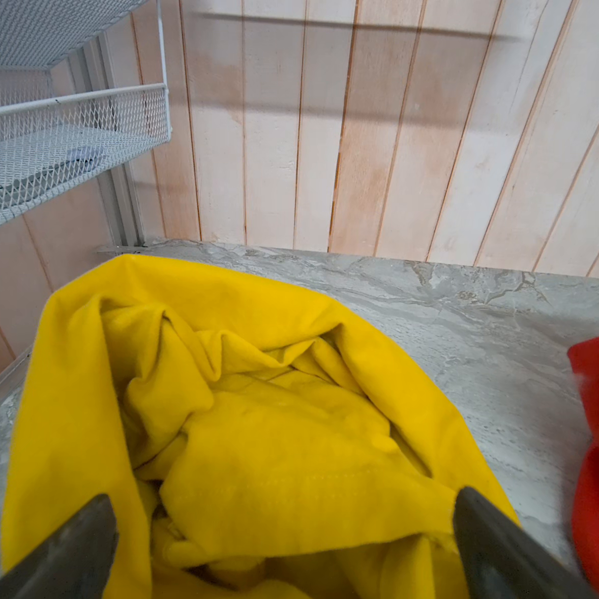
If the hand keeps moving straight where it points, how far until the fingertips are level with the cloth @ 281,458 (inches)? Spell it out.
One inch
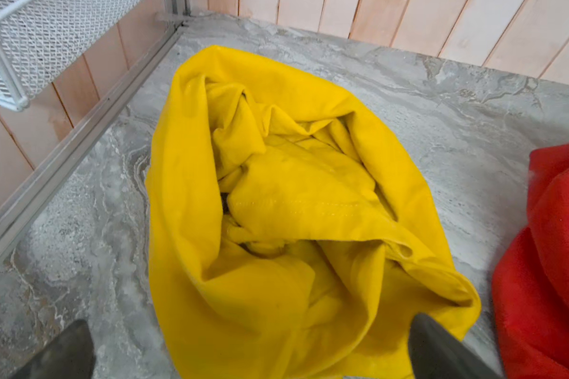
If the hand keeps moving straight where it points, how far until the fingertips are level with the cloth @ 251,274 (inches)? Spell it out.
Three inches
